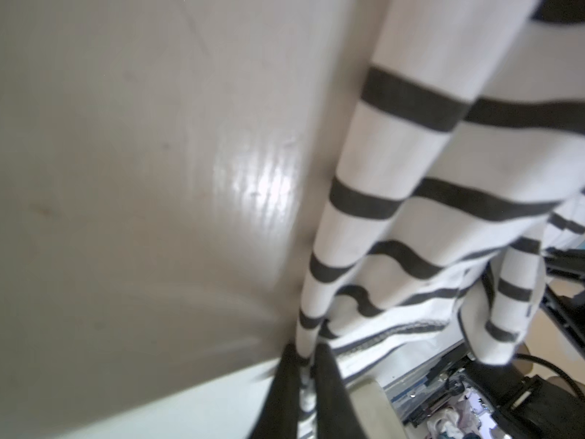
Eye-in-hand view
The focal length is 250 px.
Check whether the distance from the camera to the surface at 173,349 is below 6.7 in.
yes

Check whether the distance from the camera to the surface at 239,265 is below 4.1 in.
yes

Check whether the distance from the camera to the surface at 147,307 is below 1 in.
no

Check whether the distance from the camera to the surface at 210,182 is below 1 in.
no

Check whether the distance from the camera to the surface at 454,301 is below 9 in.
yes

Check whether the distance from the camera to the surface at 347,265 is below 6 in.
yes

